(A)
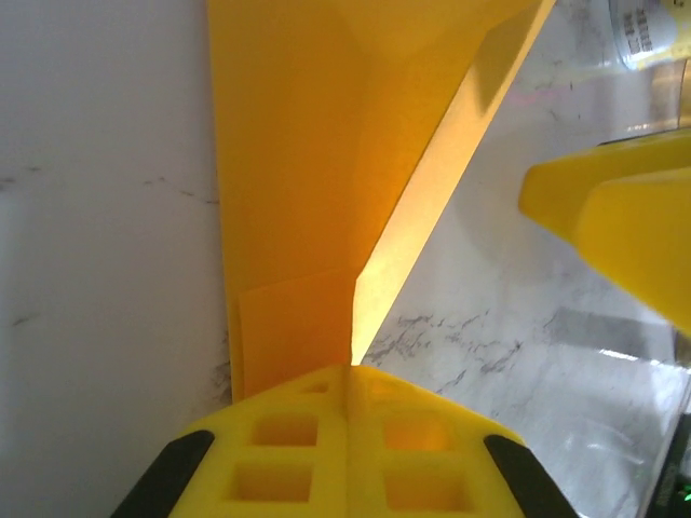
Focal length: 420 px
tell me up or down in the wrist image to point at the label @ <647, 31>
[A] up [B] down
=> A
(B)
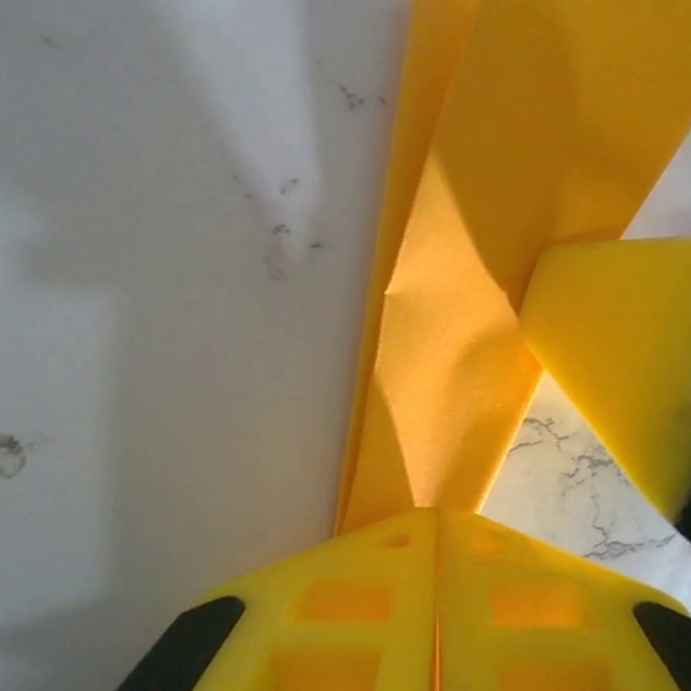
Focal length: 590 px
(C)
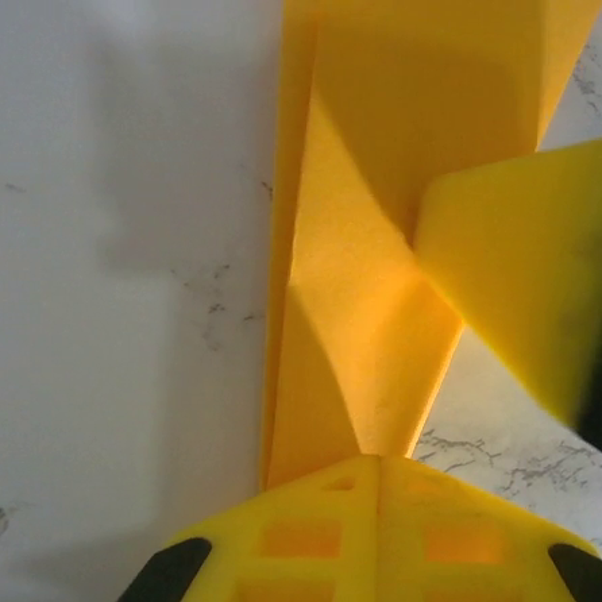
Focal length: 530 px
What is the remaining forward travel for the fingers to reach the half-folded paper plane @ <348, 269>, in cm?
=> 0.9 cm
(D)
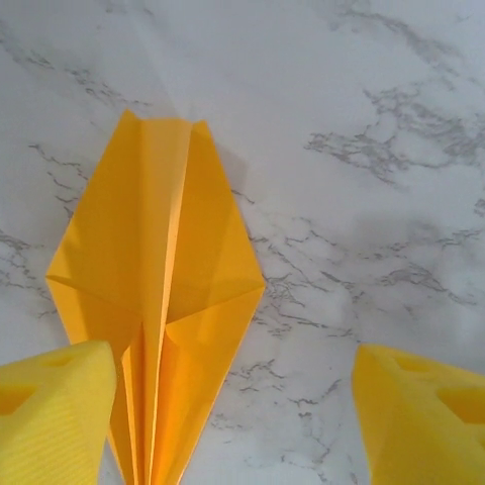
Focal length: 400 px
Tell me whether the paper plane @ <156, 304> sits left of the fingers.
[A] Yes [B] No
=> A
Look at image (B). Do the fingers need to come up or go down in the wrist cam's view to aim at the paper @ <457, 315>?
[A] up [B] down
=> A
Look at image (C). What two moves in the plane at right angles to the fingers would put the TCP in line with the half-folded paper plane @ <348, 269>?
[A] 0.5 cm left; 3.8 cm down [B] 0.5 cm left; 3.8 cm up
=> B
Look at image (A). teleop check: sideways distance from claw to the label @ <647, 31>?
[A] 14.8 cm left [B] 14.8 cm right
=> B
